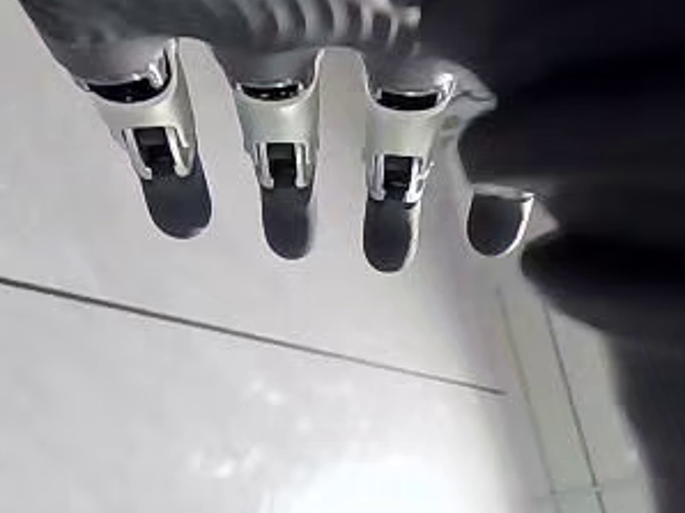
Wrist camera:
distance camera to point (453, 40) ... 7.0 centimeters.
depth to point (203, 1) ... 9.2 centimeters.
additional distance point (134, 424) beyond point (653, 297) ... 53.4 centimeters.
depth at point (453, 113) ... 15.8 centimeters.
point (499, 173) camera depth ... 7.3 centimeters.
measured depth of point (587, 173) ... 6.0 centimeters.
